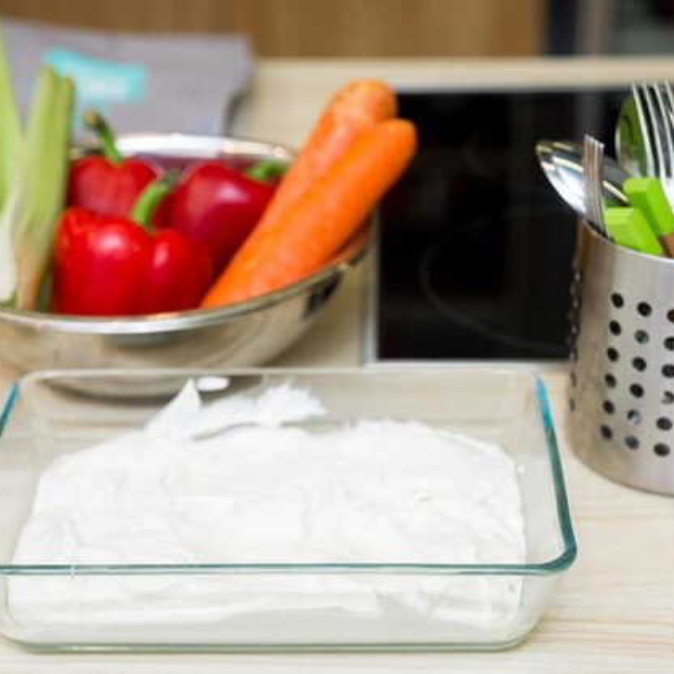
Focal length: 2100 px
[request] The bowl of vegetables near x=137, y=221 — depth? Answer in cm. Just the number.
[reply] 123
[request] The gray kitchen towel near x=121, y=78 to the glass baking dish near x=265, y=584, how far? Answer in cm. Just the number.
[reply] 71
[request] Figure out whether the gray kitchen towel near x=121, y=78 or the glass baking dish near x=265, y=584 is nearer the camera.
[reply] glass baking dish
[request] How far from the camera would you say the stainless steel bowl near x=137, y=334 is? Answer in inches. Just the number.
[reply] 45
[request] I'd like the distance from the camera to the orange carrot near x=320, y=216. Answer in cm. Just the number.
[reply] 122
